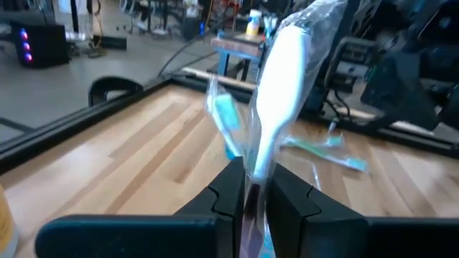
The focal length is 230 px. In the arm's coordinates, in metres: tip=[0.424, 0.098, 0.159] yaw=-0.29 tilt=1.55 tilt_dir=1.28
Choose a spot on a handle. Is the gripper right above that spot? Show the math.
Handle: pixel (255, 178)
Where the gripper would land: (252, 171)
Gap right in the picture ≈ -0.003 m
Gap up in the picture ≈ -0.020 m
Picture right, in the arm's axes = (cos(yaw), sin(yaw)) = (cos(-0.29), sin(-0.29)) = (0.958, -0.286)
Picture up, in the arm's axes = (-sin(yaw), cos(yaw)) = (0.286, 0.958)
Move = gap right × picture right + gap up × picture up = -0.003 × (0.958, -0.286) + (-0.020) × (0.286, 0.958) = (-0.009, -0.018) m
New position = tip + move = (0.424, 0.098) + (-0.009, -0.018) = (0.415, 0.080) m
Distance to move = √((-0.009)² + (-0.018)²) = 0.02012 m
Lined up (within 0.02 m)? 0.02012 ≥ 0.02, so no
